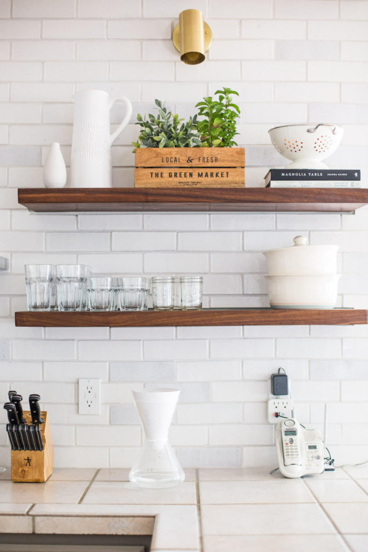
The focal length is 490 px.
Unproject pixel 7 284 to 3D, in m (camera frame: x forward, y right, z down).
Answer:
(1.71, -0.62, 0.03)

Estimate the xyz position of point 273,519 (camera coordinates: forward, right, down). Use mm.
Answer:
(1266, 230, 629)

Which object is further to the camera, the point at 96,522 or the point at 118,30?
the point at 118,30

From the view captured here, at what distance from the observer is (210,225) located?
68.1 inches

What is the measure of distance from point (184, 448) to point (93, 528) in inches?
18.1

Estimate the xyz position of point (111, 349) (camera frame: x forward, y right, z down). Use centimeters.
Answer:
(171, -25, 26)

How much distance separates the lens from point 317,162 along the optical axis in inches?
61.7

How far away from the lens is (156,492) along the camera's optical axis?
1.43m

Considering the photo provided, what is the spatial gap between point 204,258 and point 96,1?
100cm

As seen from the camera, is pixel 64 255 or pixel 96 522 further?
pixel 64 255

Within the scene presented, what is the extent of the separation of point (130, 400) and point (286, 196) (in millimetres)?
860

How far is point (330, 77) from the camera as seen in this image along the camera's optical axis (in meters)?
1.75

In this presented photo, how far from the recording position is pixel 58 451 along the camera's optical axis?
1677 millimetres

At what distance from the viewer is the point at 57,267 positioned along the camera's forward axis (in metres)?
1.52

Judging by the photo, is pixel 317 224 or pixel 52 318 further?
pixel 317 224

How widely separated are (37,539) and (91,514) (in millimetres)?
175

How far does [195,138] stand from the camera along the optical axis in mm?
1542

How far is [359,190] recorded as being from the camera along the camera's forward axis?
1.50 m

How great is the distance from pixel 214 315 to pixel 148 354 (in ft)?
1.17

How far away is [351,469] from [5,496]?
110cm

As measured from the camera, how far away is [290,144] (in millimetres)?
1548
